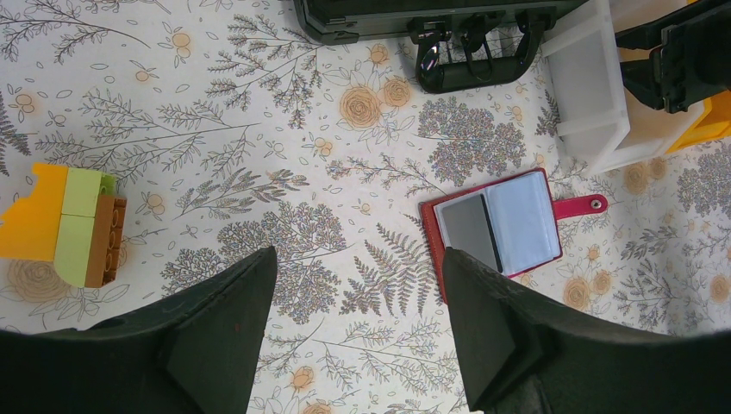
Checking: how far is the spot at pixel (375, 222) from my camera right now? (Unit: inches) No need to be exact.
14
Can you tell if the spot at pixel (499, 122) is closer to the camera than the spot at pixel (290, 165)? True or false?
false
is the spot at pixel (522, 195) closer than 7 inches to the camera
True or false?
false
which is nearer, the spot at pixel (508, 201) or the spot at pixel (97, 82)
spot at pixel (97, 82)
Where along the depth axis is the spot at pixel (40, 272), counting from the camera? (Unit: inches) No need to be exact.
10
Next, the distance between the spot at pixel (522, 195) and the spot at pixel (499, 122). (Unit: inches) No need to be exact.
3
